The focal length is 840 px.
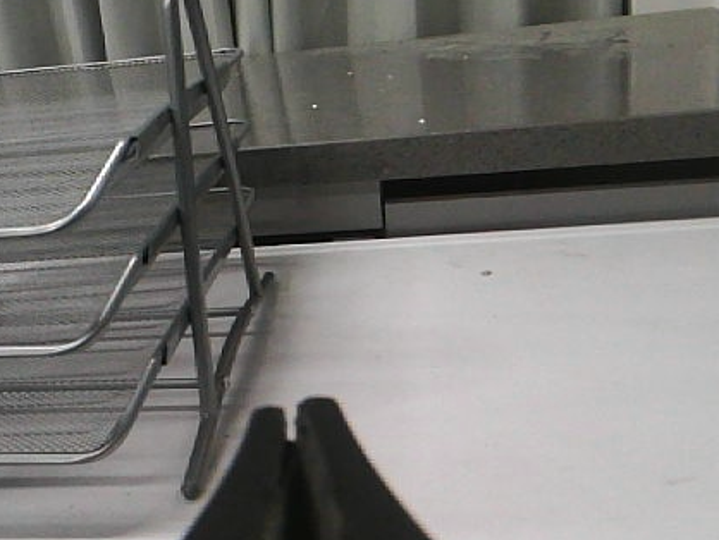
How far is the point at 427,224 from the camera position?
2.540 feet

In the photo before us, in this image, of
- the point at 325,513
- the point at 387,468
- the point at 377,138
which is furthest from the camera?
the point at 377,138

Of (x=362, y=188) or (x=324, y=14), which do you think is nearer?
(x=362, y=188)

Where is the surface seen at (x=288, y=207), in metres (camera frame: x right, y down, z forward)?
(-0.065, -0.058, 0.771)

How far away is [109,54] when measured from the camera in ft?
4.340

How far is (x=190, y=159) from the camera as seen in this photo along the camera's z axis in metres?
0.474

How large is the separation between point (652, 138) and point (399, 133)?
0.679ft

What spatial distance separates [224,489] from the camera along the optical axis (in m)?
0.089

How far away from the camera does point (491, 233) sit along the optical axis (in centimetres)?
75.4

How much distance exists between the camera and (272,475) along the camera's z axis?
0.299ft

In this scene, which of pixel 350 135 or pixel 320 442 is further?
pixel 350 135

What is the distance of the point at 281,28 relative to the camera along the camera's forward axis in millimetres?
1286

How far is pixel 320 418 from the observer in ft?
0.354

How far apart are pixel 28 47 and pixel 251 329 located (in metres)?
0.948

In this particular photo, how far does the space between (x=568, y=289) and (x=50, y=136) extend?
1.279ft

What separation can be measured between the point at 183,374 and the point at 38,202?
17.0 centimetres

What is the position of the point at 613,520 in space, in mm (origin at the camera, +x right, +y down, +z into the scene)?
(118, 117, 416)

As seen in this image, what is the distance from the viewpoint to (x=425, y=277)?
684mm

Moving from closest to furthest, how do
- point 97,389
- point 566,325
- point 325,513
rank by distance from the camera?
point 325,513
point 97,389
point 566,325

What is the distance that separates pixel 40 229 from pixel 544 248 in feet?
1.473

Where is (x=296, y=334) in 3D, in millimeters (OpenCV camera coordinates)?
(-46, 47, 614)

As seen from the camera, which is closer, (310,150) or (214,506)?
(214,506)

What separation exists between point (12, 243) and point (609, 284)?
0.434 metres
